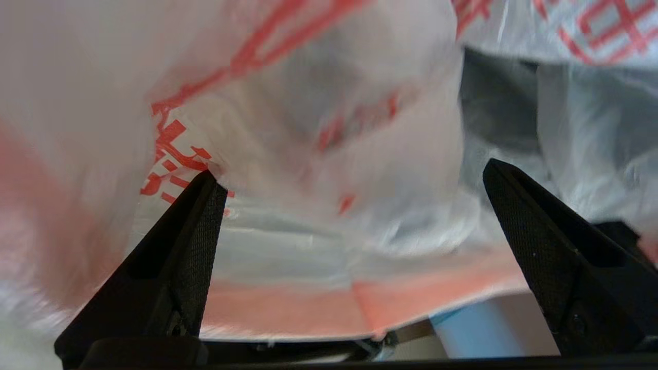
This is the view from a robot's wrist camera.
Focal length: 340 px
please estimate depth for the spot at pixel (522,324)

107.3 cm

